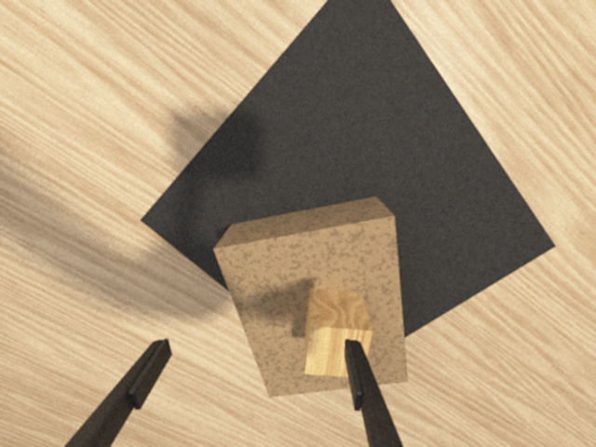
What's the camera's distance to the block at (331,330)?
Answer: The depth is 5.6in.
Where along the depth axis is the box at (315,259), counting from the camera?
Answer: I'd say 6.5in.
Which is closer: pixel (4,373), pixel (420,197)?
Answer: The nearer one is pixel (420,197).
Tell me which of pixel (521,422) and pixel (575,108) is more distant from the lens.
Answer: It's pixel (521,422).
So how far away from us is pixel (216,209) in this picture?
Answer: Depth: 8.0in.
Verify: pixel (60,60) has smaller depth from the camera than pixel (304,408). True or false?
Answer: true
